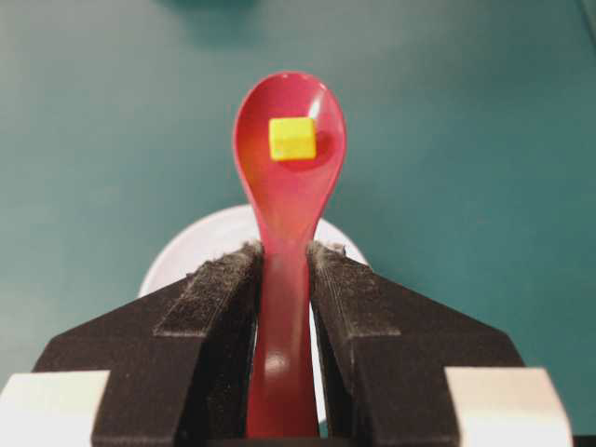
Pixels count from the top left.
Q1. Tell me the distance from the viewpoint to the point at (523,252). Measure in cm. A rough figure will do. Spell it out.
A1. forty-eight centimetres

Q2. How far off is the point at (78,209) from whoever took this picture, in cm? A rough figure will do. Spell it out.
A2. fifty centimetres

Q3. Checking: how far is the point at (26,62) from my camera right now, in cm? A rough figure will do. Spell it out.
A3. fifty-eight centimetres

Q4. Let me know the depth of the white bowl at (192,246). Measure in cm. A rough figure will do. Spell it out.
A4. forty-one centimetres

